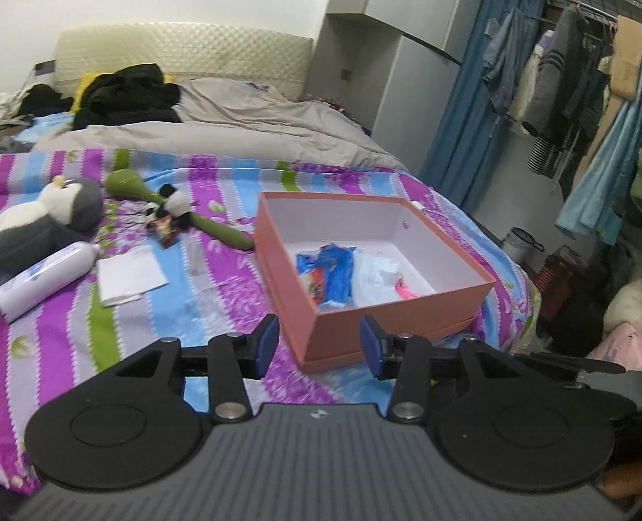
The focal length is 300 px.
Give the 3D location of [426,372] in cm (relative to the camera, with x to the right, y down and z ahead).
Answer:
(3.0, 3.3, 7.6)

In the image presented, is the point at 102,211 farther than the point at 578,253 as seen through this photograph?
No

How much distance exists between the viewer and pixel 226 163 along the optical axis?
80.0 cm

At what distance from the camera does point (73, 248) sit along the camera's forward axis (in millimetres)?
395

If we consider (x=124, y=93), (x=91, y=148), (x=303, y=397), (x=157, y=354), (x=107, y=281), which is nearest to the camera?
(x=157, y=354)

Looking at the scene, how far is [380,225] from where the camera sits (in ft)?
2.291

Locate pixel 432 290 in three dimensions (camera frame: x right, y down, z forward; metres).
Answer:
(0.234, 0.078, 0.600)

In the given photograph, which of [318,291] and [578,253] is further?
[578,253]

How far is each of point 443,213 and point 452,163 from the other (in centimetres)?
174.4

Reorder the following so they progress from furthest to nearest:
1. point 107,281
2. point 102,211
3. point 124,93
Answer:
point 124,93 → point 102,211 → point 107,281

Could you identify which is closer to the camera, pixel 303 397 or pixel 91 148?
pixel 303 397

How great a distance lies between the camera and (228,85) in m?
1.143

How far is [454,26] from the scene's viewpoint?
5.601 feet

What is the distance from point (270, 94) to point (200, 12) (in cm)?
102.1

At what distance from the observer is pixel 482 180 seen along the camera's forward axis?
219.1cm

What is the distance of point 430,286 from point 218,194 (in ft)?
1.801

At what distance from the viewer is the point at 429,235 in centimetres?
60.6

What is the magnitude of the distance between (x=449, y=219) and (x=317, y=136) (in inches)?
22.44

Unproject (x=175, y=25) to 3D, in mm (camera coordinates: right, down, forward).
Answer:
(-948, -1481, 1363)

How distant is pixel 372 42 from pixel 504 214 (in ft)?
5.738

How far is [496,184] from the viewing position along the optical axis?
2.177 metres

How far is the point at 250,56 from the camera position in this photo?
5.647ft

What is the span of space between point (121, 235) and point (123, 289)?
0.161 m
